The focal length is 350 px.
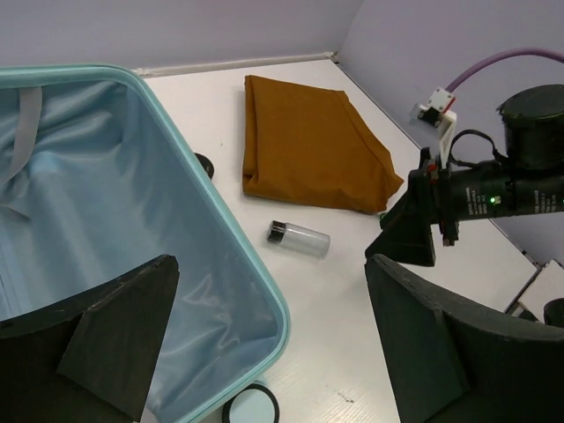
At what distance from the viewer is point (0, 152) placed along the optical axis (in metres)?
0.40

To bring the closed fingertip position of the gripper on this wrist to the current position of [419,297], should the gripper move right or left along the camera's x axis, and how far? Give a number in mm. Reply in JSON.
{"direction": "right", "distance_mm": 41}

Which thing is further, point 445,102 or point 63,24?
point 63,24

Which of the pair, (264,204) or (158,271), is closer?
(158,271)

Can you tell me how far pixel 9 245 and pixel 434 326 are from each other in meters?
0.46

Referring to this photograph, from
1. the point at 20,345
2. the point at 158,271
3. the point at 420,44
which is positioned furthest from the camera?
the point at 420,44

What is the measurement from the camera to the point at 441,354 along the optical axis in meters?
0.08

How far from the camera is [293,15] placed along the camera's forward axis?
754 millimetres

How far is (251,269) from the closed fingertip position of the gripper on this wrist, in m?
0.21

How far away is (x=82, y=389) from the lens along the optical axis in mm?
79

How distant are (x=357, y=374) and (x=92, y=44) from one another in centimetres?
64.7

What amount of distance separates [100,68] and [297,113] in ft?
1.09

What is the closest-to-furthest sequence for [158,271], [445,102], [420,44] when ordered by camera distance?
1. [158,271]
2. [445,102]
3. [420,44]

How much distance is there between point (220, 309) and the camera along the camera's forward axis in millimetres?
412

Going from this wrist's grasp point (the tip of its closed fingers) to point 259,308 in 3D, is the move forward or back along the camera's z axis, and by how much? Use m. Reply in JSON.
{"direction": "forward", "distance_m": 0.207}

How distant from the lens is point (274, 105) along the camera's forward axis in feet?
2.08

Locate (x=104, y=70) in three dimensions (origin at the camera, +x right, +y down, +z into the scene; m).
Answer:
(-0.230, -0.186, 0.436)

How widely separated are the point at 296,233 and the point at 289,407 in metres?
0.23

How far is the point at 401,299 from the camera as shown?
0.10 meters

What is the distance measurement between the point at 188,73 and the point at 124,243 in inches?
16.29

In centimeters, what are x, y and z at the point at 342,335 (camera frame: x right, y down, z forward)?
(7.9, 16.2, 47.0)

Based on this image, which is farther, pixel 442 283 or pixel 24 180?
pixel 442 283

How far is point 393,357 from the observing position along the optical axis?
11.2 centimetres

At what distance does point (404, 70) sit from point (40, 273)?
83.0cm

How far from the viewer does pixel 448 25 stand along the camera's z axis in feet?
2.36

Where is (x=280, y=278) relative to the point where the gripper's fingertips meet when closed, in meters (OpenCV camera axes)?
(0.000, 0.072, 0.339)

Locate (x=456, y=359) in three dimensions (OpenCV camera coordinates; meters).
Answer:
(0.036, 0.030, 0.070)
